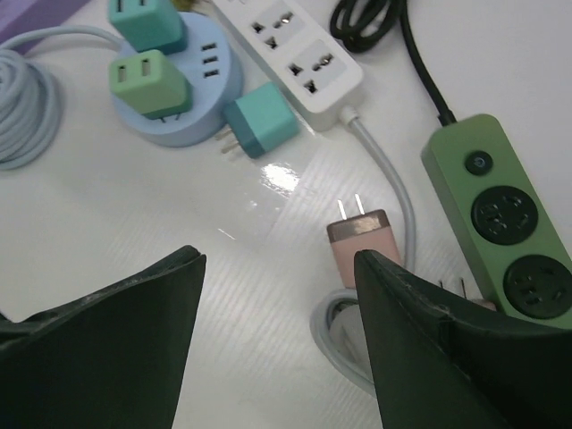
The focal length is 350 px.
Shifting my gaze from the green power strip at x=519, y=261 to the green plug at x=146, y=79 in this shot, do my eyes move left or right? Left
If the green power strip at x=519, y=261 were pulled directly toward the white power strip at x=318, y=76, would it move to the left or right in the image? Left
Starting above the green plug at x=146, y=79, does the gripper need to move right in the image to reach the white power strip at x=318, y=76? Yes
